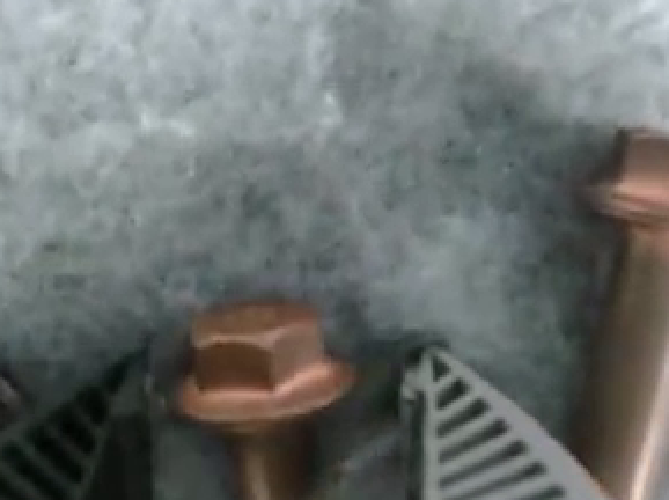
- lens-to-point x=568, y=181 distance: 122 mm
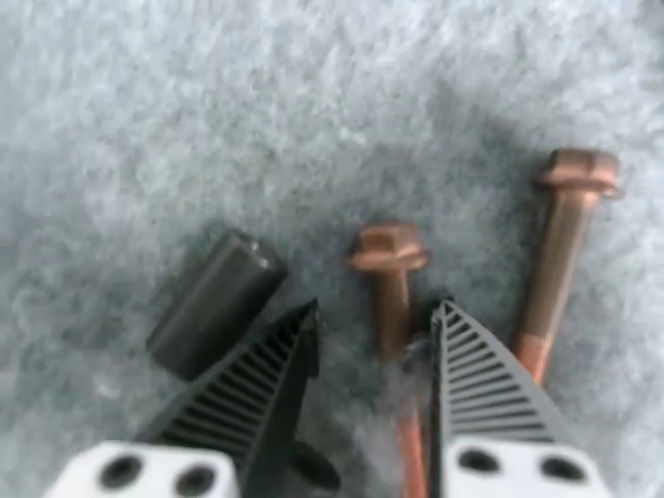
- lens-to-point x=176, y=174 distance: 114 mm
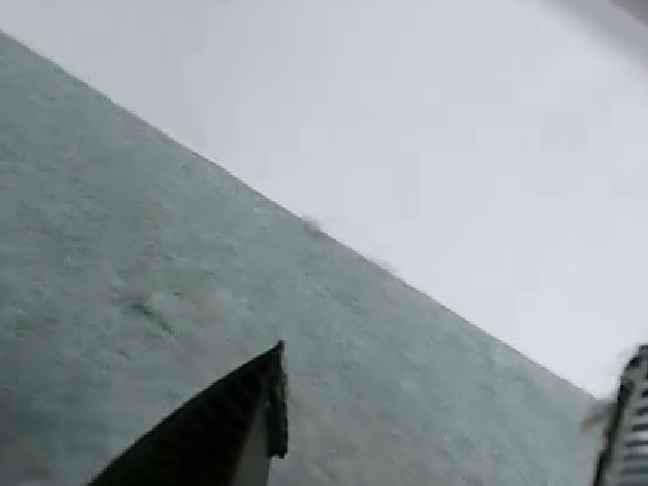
- lens-to-point x=412, y=330 distance: 426 mm
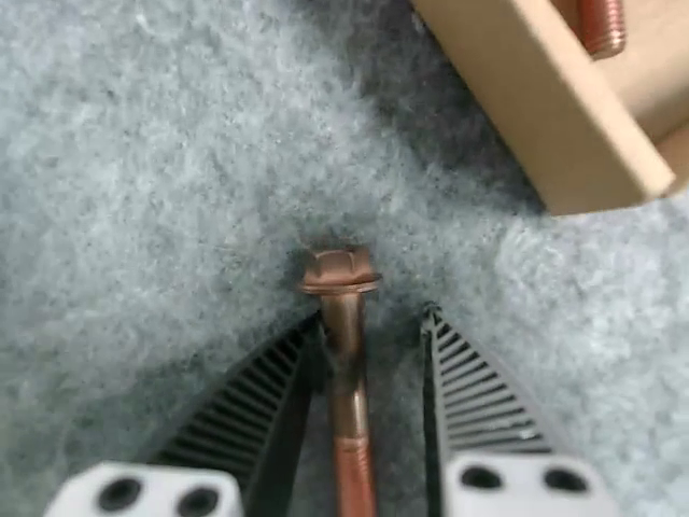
- lens-to-point x=108, y=402 distance: 121 mm
